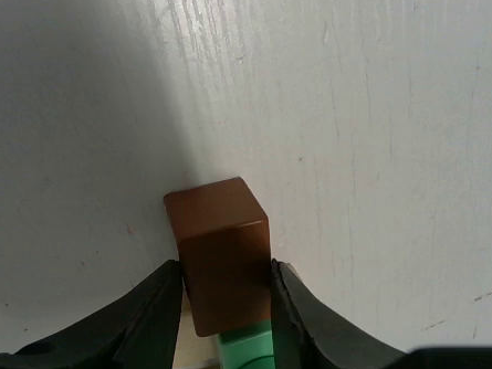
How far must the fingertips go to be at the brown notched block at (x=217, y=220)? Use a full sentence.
The Euclidean distance from the gripper fingertips to the brown notched block is 0.9 in.
